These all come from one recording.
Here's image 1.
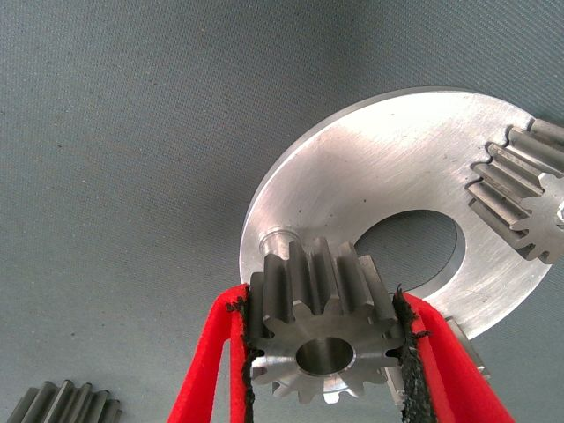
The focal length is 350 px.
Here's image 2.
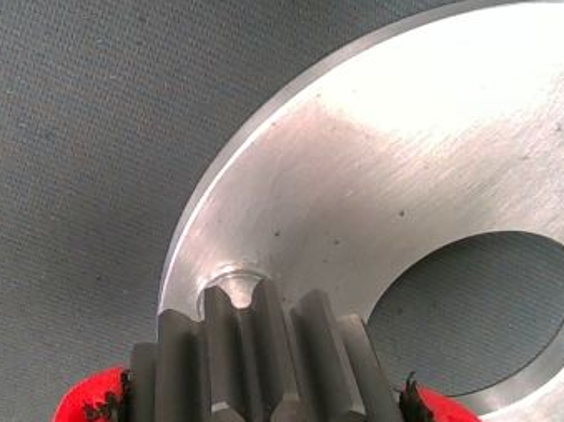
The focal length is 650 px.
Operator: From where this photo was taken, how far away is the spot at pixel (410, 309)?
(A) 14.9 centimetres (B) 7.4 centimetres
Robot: (A) 14.9 centimetres
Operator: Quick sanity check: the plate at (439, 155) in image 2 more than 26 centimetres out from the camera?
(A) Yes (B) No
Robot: (B) No
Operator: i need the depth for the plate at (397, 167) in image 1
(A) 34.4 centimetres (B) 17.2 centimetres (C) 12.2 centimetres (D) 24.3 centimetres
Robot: (C) 12.2 centimetres
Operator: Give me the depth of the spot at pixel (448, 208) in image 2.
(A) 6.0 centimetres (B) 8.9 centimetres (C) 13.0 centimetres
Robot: (C) 13.0 centimetres
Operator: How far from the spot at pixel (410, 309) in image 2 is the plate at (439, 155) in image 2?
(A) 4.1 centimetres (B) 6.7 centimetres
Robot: (A) 4.1 centimetres
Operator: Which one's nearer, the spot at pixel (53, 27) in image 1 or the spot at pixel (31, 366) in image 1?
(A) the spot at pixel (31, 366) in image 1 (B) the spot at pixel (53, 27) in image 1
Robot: (B) the spot at pixel (53, 27) in image 1
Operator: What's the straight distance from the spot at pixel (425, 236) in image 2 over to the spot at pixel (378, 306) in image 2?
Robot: 2.2 centimetres.
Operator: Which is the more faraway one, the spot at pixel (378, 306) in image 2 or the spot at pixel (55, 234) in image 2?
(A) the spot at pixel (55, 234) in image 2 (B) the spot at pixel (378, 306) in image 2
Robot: (B) the spot at pixel (378, 306) in image 2
